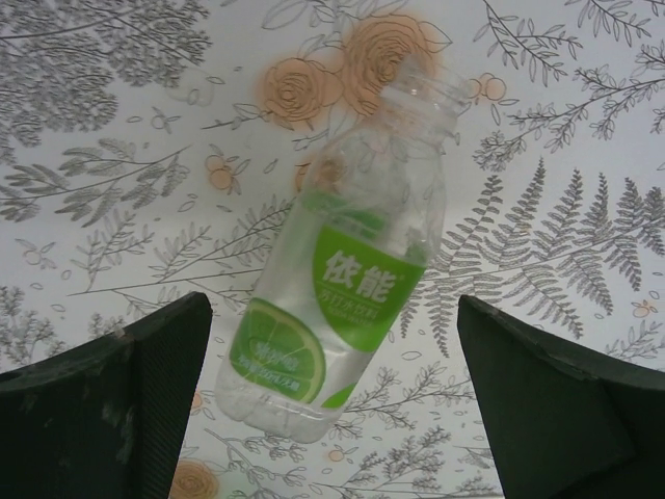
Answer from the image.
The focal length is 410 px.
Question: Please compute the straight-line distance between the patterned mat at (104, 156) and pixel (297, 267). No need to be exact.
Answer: 0.11 m.

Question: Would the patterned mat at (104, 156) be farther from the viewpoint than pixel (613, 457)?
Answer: Yes.

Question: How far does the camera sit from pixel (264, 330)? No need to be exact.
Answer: 0.16 m.

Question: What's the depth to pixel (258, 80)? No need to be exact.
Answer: 0.18 m.

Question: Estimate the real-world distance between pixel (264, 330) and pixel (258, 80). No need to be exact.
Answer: 0.11 m.

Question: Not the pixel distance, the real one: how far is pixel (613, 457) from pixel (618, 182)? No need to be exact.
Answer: 0.17 m.

